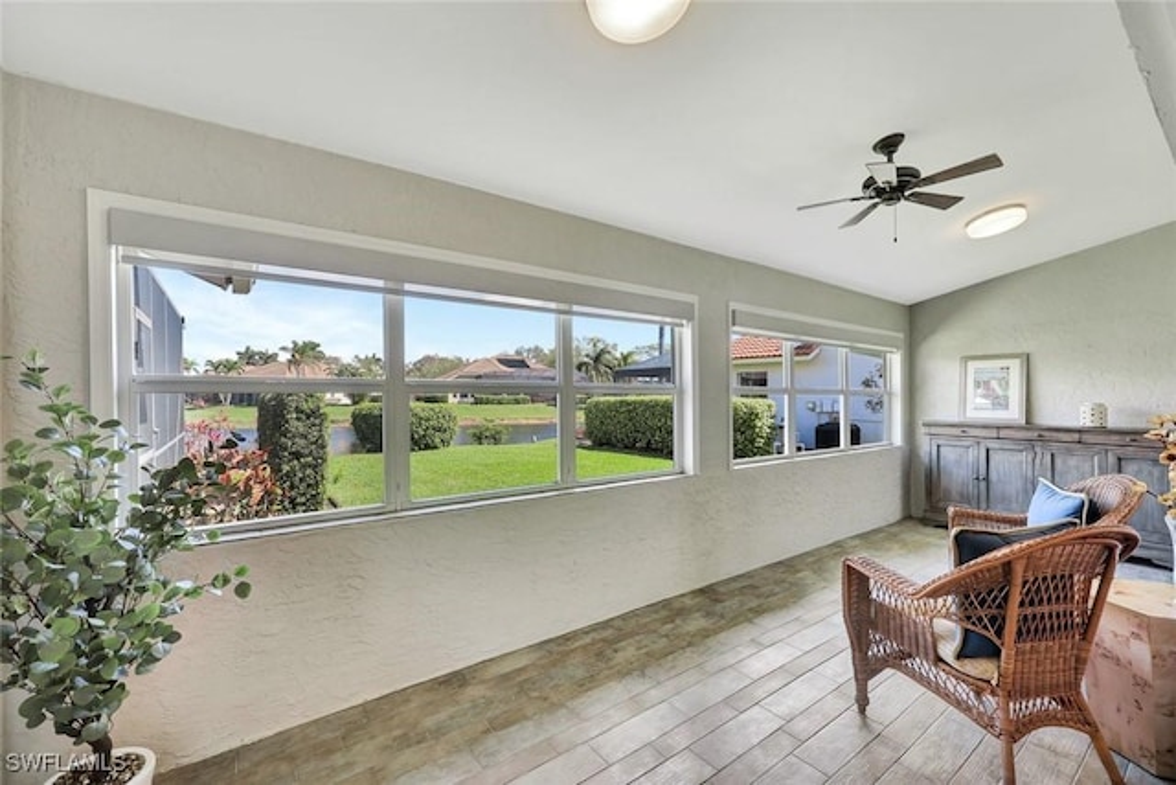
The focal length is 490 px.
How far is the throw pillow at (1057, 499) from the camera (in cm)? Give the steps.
Endpoints: (1028, 505), (1088, 504)
Actual size ≈ 25.5 cm
Size in pixels = √((1088 - 1028)² + (505 - 504)²) = 60 px
Distance from the camera = focal length × actual size / size in pixels = 490 × 25.5 / 60 = 208.2 cm
